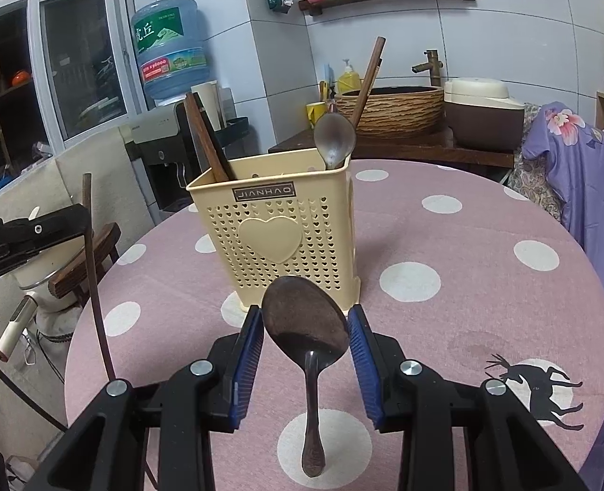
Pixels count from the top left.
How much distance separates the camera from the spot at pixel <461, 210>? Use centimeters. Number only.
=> 41.4
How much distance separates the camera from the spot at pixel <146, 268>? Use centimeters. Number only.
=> 44.5
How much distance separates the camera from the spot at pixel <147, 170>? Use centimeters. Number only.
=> 102.9
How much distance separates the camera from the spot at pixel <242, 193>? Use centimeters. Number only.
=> 23.0
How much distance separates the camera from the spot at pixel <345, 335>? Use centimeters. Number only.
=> 11.4
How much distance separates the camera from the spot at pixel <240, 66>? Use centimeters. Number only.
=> 89.7
